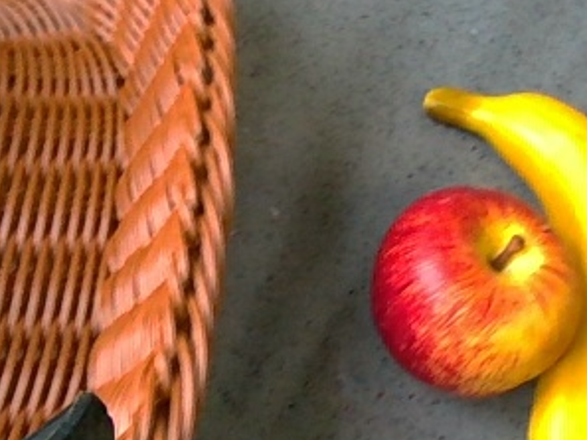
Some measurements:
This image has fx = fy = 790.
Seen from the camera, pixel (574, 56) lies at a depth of 41 cm.
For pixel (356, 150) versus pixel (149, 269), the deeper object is pixel (356, 150).
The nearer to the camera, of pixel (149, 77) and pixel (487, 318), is pixel (487, 318).
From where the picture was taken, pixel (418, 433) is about 29 cm away.
